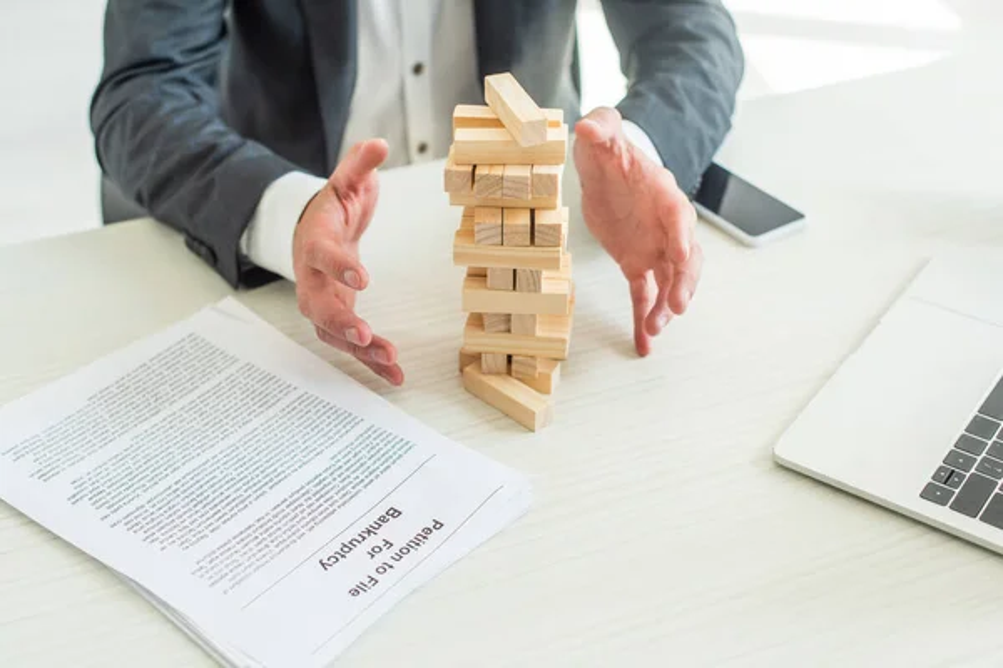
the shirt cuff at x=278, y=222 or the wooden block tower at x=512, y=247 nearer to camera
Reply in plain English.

Out of the shirt cuff at x=278, y=222 and the wooden block tower at x=512, y=247, closest to the camera is the wooden block tower.

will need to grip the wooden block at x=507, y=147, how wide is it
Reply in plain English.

The wooden block at x=507, y=147 has a width of 19 millimetres.

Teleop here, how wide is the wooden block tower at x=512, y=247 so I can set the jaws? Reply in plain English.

The wooden block tower at x=512, y=247 has a width of 64 millimetres.

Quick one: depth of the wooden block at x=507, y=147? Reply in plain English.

In this image, the depth of the wooden block at x=507, y=147 is roughly 933 millimetres.

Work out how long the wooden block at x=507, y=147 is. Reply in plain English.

Along its longest axis, the wooden block at x=507, y=147 measures 64 millimetres.

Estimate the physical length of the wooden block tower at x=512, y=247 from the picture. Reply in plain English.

A ruler laid along the wooden block tower at x=512, y=247 would read about 207 millimetres.

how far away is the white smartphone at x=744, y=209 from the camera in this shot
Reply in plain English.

The z-distance from the camera to the white smartphone at x=744, y=209 is 1187 millimetres.

